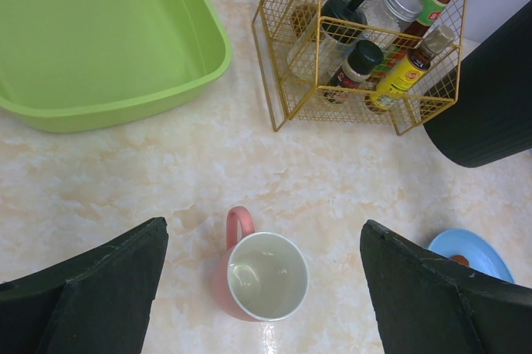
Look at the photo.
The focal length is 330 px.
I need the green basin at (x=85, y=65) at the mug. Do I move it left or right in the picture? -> right
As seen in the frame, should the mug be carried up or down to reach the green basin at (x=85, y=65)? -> up
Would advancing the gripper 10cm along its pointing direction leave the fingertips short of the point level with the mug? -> No
